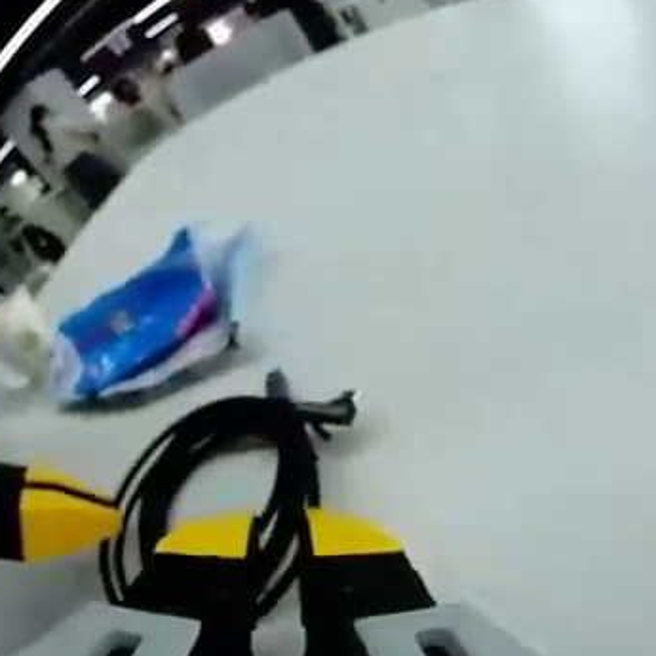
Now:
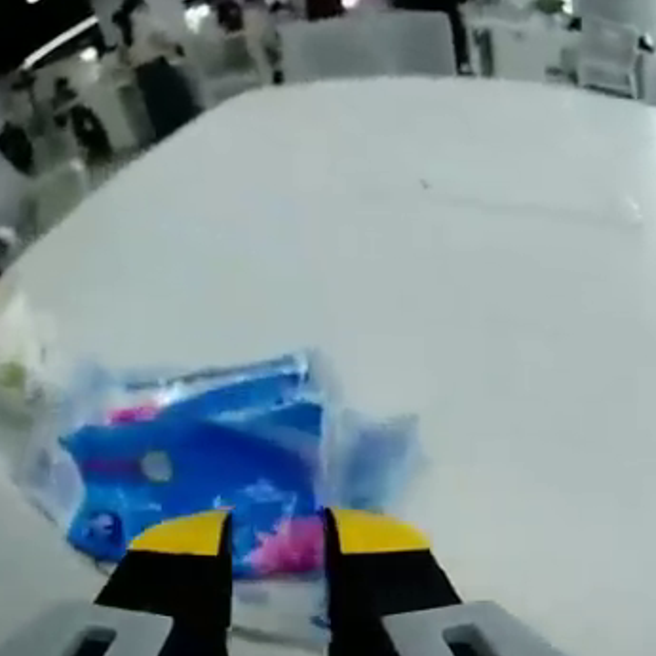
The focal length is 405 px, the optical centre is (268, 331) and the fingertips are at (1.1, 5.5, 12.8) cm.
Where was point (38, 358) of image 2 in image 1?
[46, 329]
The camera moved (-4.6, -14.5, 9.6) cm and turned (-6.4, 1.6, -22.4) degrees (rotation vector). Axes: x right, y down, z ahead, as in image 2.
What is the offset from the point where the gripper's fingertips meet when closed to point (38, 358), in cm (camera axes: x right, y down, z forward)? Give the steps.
Same point in image 1: (46, 329)
Lens distortion: too large to triangulate
Depth ≈ 24.5 cm
Right of the camera ≈ -15.7 cm
Down from the camera ≈ 1.9 cm
From the fingertips = (right, down, depth) − fingertips = (-15.7, 1.9, 24.5) − (1.1, 5.5, 12.8) = (-16.8, -3.6, 11.7) cm
Would closing now pinch that exact spot? no
